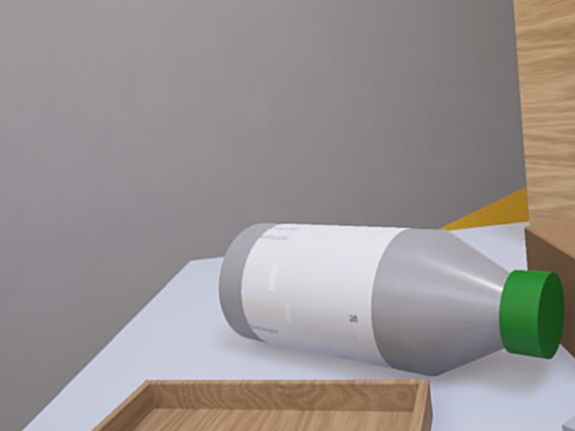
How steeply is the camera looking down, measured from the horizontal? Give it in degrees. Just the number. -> 11
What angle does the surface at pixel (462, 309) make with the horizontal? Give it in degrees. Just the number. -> 74
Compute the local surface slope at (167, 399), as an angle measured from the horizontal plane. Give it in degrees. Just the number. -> 90
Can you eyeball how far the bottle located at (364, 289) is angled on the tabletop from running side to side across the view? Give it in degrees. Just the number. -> 41
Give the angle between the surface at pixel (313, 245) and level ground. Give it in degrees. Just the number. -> 30
